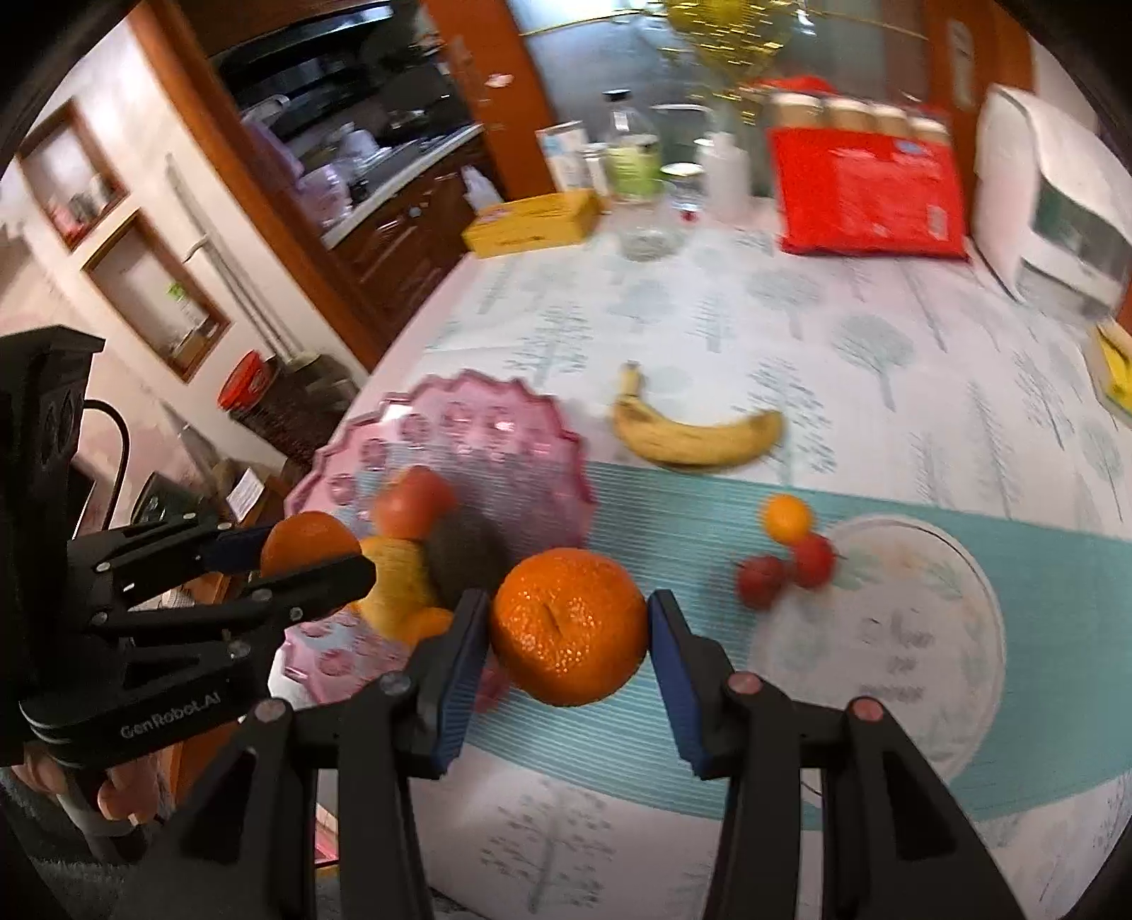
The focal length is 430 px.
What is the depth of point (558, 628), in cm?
10.6
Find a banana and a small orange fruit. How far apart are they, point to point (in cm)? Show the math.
Banana: at (658, 439), depth ≈ 30.1 cm
Small orange fruit: at (567, 611), depth ≈ 10.7 cm
Gap in the image plane ≈ 9.2 cm
Depth gap = 30.1 - 10.7 = 19.4 cm
Distance = sqrt(gap in the image plane^2 + depth gap^2) = sqrt(9.2^2 + 19.4^2) = 21.5 cm
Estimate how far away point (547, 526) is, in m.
0.284
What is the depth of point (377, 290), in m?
1.251
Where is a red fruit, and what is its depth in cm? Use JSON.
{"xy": [760, 579], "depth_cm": 23.1}
